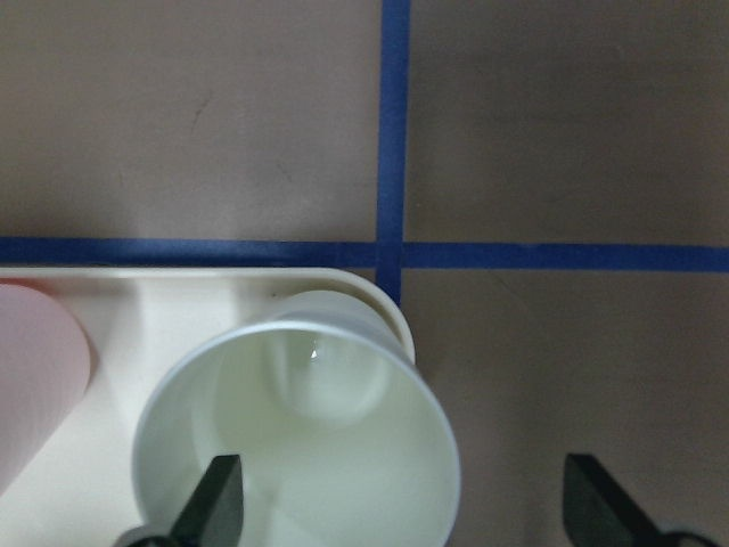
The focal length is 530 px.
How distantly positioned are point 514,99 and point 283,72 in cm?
8.2

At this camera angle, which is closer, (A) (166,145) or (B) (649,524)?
(B) (649,524)

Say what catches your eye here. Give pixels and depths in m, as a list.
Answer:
- cup [296,445]: 0.188 m

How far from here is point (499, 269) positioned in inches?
7.85

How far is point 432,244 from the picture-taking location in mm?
197

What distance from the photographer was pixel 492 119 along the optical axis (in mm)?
189

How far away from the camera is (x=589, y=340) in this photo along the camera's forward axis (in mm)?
205

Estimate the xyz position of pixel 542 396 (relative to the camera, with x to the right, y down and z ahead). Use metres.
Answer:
(0.069, 0.049, 0.209)

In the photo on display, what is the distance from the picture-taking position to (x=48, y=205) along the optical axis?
192mm

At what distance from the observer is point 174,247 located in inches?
7.72

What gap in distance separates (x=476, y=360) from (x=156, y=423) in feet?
0.39

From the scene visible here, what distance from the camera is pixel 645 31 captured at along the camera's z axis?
0.18 metres

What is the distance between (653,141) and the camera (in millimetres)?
191

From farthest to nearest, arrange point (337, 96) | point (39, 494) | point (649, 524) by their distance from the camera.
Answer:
point (39, 494)
point (337, 96)
point (649, 524)

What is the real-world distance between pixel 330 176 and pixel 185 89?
0.06m

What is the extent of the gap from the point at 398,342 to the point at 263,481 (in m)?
0.06

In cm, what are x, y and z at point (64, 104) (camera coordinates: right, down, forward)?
(-10.8, -6.0, 18.6)

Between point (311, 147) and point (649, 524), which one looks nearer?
point (649, 524)
